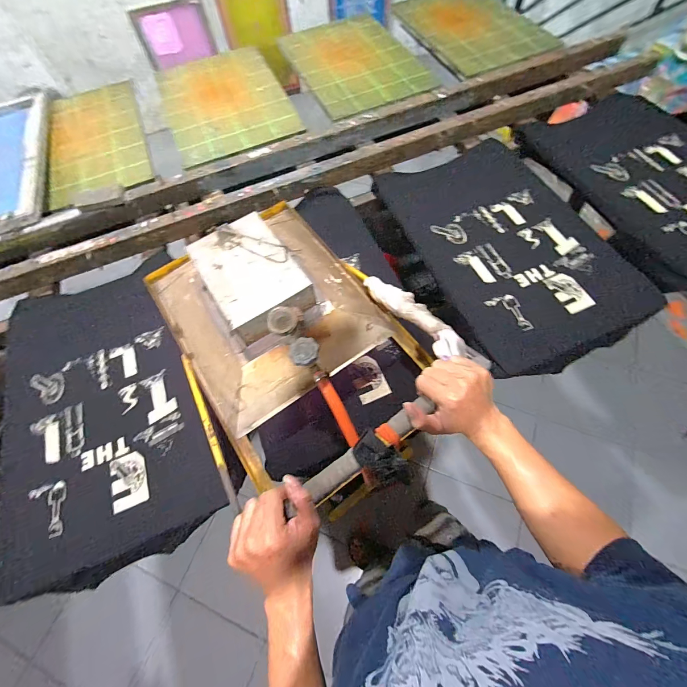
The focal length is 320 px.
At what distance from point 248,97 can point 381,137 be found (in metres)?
0.509

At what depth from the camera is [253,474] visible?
0.537 m

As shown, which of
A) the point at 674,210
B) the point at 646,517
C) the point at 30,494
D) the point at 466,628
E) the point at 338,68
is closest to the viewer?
the point at 466,628

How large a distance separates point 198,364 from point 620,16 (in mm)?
2353

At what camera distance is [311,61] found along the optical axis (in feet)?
3.964

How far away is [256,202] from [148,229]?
0.283m

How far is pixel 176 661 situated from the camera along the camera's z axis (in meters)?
1.233

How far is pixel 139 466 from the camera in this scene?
60.5cm

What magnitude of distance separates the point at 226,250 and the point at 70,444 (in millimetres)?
492

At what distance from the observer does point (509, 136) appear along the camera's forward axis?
987mm

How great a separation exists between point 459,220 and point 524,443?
59.6cm

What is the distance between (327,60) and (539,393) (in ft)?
5.645

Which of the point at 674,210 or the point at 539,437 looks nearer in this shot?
the point at 674,210

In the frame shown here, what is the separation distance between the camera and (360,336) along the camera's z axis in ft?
2.011

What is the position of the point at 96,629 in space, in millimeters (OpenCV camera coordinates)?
(-1014, 1177, 1327)

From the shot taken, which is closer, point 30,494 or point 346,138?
point 30,494

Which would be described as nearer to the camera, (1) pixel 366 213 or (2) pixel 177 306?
(2) pixel 177 306

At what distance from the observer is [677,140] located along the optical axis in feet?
2.804

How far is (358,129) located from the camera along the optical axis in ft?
3.134

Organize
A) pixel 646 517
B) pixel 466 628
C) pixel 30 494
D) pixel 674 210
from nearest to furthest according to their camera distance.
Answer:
pixel 466 628
pixel 30 494
pixel 674 210
pixel 646 517

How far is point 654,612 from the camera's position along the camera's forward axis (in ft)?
0.938

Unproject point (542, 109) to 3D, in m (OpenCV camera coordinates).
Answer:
(0.624, -0.734, 1.012)

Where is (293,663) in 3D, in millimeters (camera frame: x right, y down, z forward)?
(-53, 337, 339)
